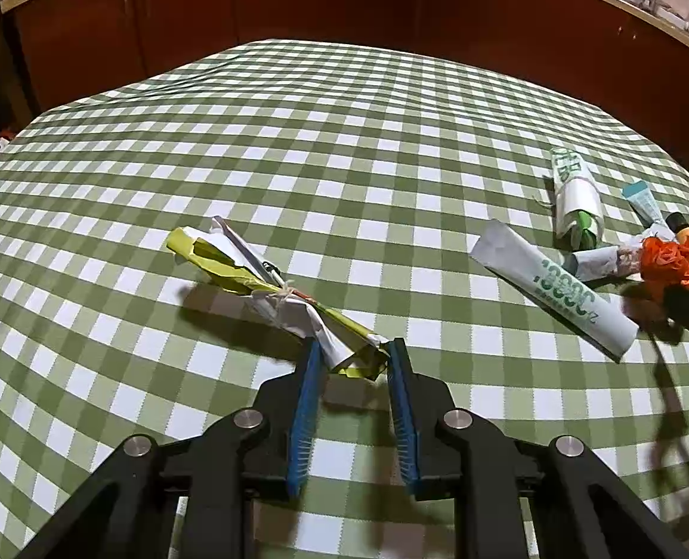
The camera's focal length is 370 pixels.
* **range to the point at (146, 202):** 19.8 centimeters
* **the point at (454, 25) depth value:** 145.1 centimeters
* **the point at (305, 164) vs the point at (118, 241) farther:** the point at (305, 164)
* **depth of the point at (52, 252):** 17.2 centimeters
* **the point at (344, 20) camera distance:** 124.6 centimeters
